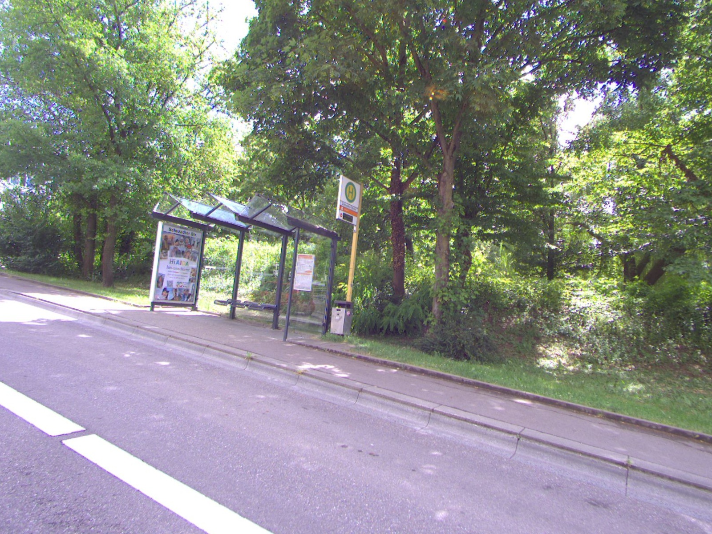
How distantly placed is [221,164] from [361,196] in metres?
14.7

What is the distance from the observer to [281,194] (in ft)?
122

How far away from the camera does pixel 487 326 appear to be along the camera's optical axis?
10.2 metres

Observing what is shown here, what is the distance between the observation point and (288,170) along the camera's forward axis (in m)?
13.2

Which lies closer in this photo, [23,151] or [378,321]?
[378,321]

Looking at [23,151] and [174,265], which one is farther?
[23,151]

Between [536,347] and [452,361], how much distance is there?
3290mm

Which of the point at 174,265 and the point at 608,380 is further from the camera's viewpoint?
the point at 174,265

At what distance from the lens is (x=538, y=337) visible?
452 inches

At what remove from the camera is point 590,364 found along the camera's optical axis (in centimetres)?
993

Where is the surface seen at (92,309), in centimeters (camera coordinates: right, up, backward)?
(-591, -91, -1002)

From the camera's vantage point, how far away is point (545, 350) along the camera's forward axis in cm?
1078

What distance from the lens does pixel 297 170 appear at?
13.4 metres

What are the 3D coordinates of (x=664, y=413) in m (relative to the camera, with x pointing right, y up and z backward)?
(4.42, -2.01, -6.11)

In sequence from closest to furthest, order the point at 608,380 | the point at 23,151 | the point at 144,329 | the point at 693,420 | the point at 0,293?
the point at 693,420 < the point at 144,329 < the point at 608,380 < the point at 0,293 < the point at 23,151

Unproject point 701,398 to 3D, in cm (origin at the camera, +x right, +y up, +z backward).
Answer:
(625, -229, -769)

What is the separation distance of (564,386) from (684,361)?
409cm

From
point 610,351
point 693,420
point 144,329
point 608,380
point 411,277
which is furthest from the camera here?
point 411,277

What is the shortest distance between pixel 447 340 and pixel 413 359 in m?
1.67

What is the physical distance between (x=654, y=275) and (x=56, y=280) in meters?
26.0

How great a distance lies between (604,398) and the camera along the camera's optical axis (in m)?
6.67

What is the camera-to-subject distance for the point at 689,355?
32.2ft

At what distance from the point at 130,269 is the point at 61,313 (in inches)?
517
